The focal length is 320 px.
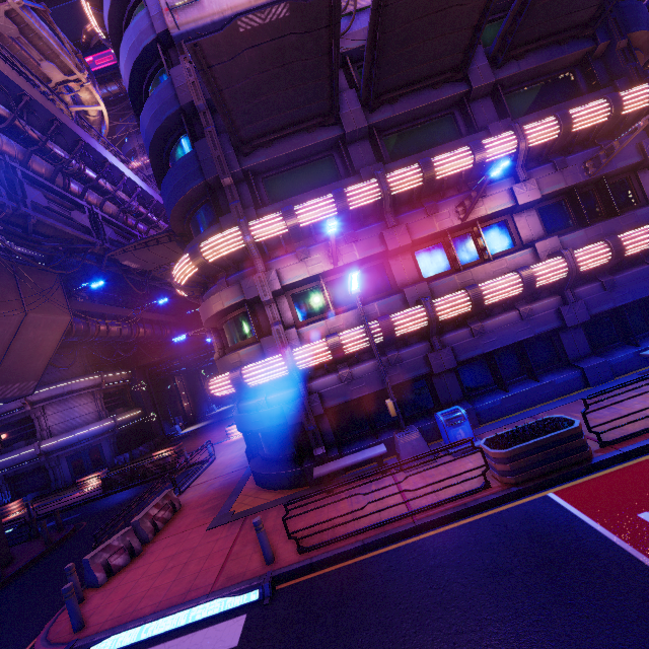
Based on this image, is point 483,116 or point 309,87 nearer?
point 309,87

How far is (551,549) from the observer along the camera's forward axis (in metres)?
5.74

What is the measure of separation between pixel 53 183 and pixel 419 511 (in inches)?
858

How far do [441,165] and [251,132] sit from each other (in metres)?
6.80

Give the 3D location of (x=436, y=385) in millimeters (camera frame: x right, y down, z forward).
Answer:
(4146, 2270, 12008)

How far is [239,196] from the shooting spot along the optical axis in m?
12.3

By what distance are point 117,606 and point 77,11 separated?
381ft

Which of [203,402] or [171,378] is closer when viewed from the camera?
[171,378]

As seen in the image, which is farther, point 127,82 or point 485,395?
point 127,82

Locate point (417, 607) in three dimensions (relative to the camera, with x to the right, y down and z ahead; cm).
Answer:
(157, 481, 551)

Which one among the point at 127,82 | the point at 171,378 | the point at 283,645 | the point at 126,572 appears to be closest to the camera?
the point at 283,645

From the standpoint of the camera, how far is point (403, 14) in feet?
30.4

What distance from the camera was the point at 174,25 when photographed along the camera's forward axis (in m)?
11.4

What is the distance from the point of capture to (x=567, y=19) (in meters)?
11.6

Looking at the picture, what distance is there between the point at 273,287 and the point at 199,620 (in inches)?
358

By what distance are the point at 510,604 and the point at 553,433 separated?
3926mm

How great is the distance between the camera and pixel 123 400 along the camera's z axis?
3669 cm

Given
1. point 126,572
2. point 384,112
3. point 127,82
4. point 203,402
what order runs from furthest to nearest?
point 203,402, point 127,82, point 384,112, point 126,572

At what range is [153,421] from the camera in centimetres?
3841

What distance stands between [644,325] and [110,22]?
82.6 feet

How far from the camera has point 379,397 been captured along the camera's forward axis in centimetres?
1231

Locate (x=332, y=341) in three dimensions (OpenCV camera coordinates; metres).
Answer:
(0.25, 0.56, 10.81)

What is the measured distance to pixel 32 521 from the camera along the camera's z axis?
657 inches
